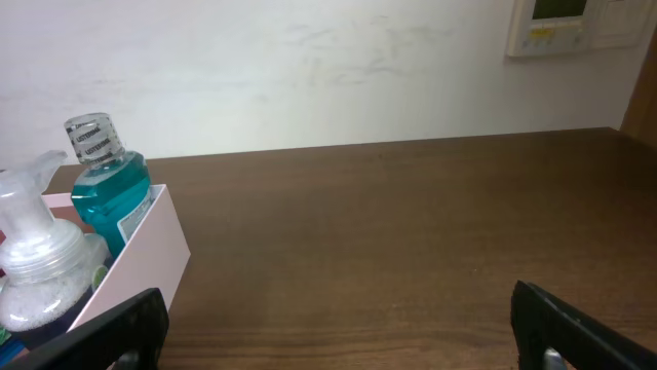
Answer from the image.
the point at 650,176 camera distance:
0.464 m
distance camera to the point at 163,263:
0.313 m
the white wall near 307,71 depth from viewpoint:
0.563 m
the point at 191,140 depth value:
0.617 m
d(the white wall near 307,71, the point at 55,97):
0.440 m
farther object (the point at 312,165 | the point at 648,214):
the point at 312,165
